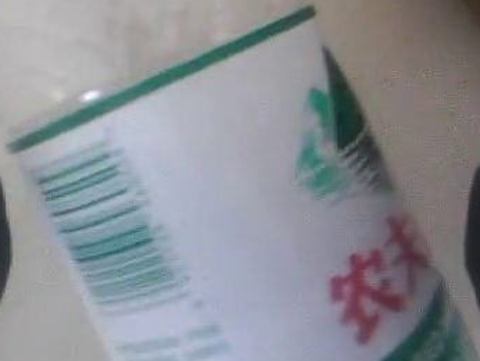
[INFO] TCP vertical move in camera frame for the bottle located at (219, 238): Up.
